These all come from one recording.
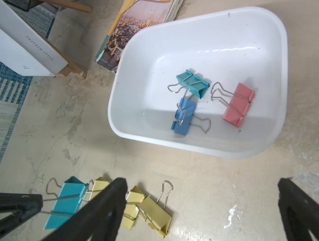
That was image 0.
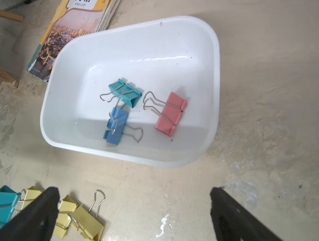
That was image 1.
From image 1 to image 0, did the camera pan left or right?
Left.
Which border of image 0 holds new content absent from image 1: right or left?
Left.
